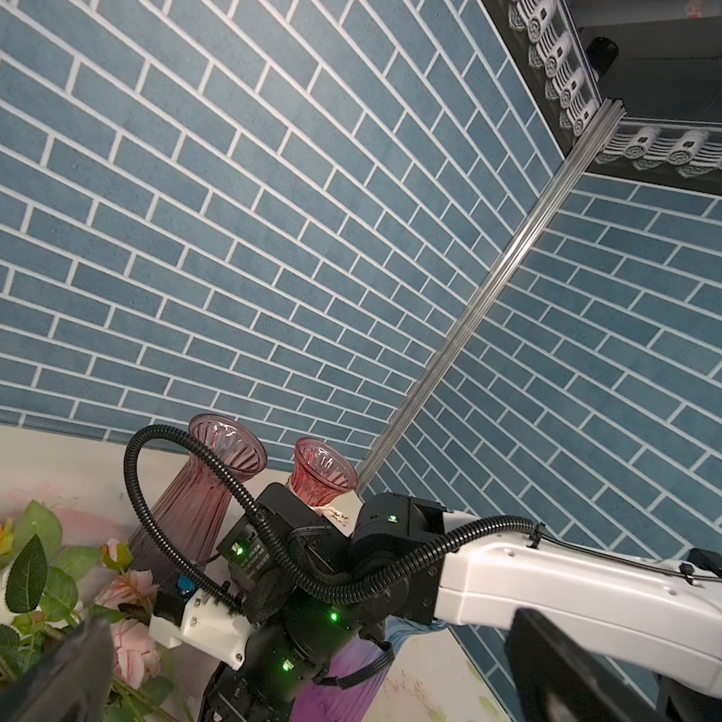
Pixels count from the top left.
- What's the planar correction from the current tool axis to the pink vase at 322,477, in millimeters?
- 22 mm right, then 233 mm down.
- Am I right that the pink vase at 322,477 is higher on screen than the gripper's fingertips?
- Yes.
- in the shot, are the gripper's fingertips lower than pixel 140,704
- No.
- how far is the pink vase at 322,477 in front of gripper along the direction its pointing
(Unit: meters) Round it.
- About 0.36 m.
